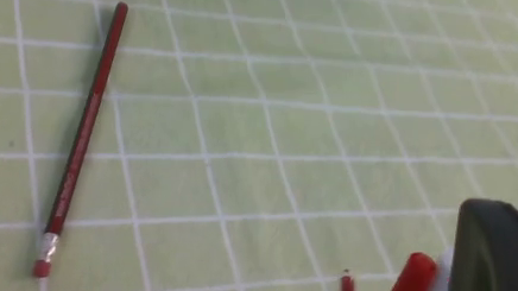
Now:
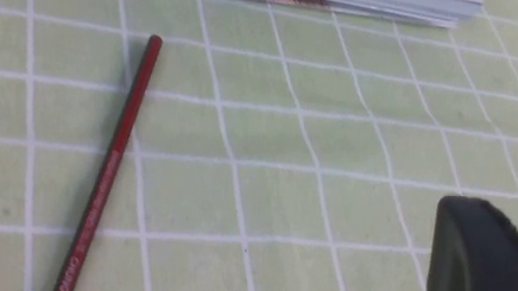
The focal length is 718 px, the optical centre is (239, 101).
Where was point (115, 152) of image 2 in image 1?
[96, 95]
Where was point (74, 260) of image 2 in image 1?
[70, 175]
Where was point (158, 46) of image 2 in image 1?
[125, 12]
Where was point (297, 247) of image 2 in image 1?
[250, 161]
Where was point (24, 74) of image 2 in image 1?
[15, 39]
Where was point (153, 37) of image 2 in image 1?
[120, 4]
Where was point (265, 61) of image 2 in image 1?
[216, 19]
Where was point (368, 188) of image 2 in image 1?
[308, 115]
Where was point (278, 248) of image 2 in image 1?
[234, 163]
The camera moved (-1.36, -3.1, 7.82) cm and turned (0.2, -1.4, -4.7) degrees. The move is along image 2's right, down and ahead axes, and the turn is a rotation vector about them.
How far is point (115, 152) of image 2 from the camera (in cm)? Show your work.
In image 1: (96, 95)
Lens distortion: small
With the camera's turn undone = (96, 95) rotated by (-0.2, 1.4, 4.7) degrees = (115, 87)
Parallax in y = 87 − 152 = -65 px
Pixels from centre = 87 − 101 = -14 px
Depth = (focal length × move down − pixels from centre × move ahead) / parallax = (718 × (-3.1) − (-14) × 7.82) / (-65) = (-2225.8 − (-109.48)) / (-65) = -2116.32 / (-65) = 32.6 cm
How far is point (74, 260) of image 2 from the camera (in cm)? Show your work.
In image 1: (70, 175)
Lens distortion: small
With the camera's turn undone = (70, 175) rotated by (-0.2, 1.4, 4.7) degrees = (83, 164)
Parallax in y = 164 − 260 = -96 px
Pixels from centre = 164 − 101 = 63 px
Depth = (focal length × move down − pixels from centre × move ahead) / parallax = (718 × (-3.1) − 63 × 7.82) / (-96) = (-2225.8 − 492.66) / (-96) = -2718.46 / (-96) = 28.3 cm
